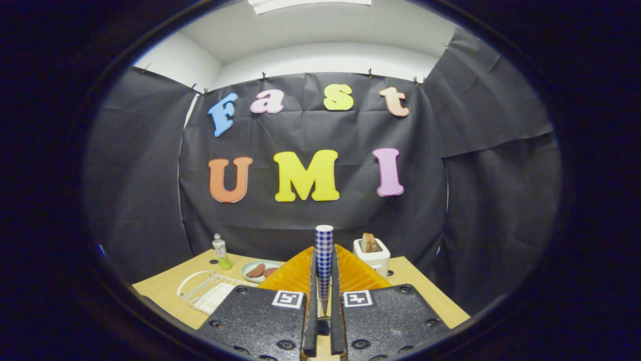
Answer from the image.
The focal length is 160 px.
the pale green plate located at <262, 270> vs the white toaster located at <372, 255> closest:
The white toaster.
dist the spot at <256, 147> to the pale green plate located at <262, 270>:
76.0 cm.
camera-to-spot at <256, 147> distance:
86.3 cm.
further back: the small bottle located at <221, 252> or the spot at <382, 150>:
The spot at <382, 150>.
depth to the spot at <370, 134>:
88.1 cm.
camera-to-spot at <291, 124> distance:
87.6 cm.
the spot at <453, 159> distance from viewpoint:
73.8 cm.
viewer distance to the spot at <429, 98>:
81.5 cm.
